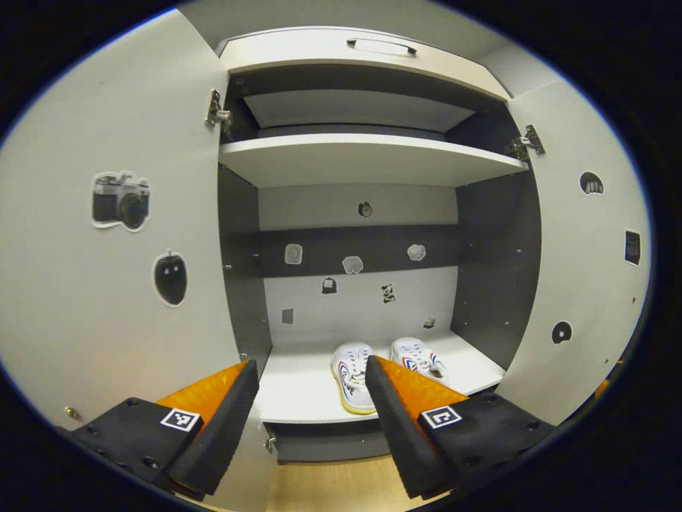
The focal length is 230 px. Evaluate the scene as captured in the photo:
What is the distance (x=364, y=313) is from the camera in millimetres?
581

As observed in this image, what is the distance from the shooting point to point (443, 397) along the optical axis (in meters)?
0.083

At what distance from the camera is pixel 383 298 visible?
0.584m

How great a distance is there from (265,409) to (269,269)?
0.363m

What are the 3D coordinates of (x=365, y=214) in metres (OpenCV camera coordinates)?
(0.062, -0.116, 0.553)

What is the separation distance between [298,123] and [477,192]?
1.633 feet

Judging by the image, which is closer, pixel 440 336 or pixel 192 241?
pixel 192 241

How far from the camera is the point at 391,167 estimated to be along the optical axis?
393 millimetres

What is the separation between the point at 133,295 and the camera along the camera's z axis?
0.289ft

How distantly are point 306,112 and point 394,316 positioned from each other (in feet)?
2.080

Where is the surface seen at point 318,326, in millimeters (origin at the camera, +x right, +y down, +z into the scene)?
(-55, 211, 569)

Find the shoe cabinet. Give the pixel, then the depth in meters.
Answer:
(367, 158), 0.338 meters

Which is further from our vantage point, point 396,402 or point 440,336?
point 440,336

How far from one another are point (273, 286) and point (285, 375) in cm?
24.5

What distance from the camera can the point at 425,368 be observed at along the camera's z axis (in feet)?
1.196

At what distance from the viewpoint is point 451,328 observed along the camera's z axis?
0.608m

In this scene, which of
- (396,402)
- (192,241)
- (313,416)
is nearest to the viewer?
(396,402)

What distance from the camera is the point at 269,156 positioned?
29.8cm
